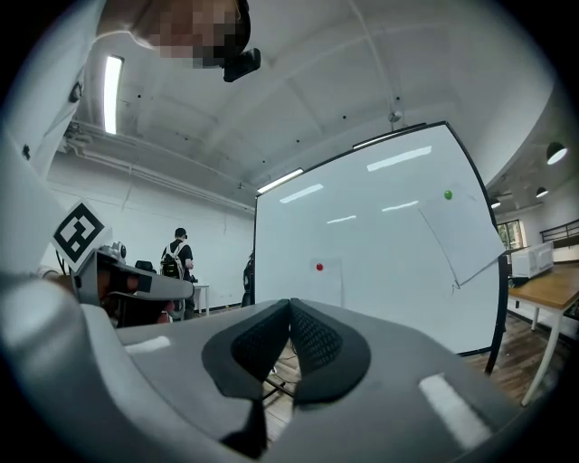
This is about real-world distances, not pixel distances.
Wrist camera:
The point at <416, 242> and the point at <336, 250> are 0.30 metres apart.
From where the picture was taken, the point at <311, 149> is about 2.99 metres away.
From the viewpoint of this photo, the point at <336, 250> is 0.55 metres away.
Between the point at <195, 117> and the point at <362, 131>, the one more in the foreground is the point at <195, 117>.
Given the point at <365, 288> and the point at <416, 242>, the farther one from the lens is the point at <365, 288>.
